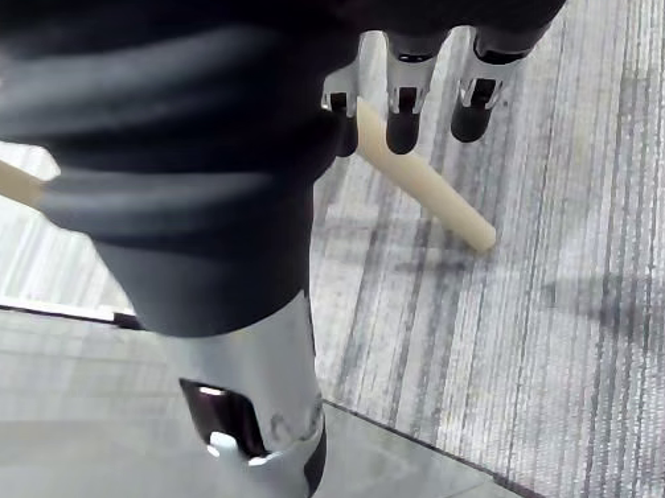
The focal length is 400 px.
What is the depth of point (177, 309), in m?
0.05
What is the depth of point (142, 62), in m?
0.04
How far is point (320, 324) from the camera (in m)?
0.41
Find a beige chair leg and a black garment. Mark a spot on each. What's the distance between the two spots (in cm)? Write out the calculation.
Beige chair leg: at (407, 171), depth ~ 25.8 cm
Black garment: at (161, 32), depth ~ 4.0 cm
Difference across the image ~ 6.0 cm
Depth difference = 25.8 - 4.0 = 21.8 cm
Total distance = sqrt(difference across the image**2 + depth difference**2) = sqrt(6.0**2 + 21.8**2) = 22.6 cm
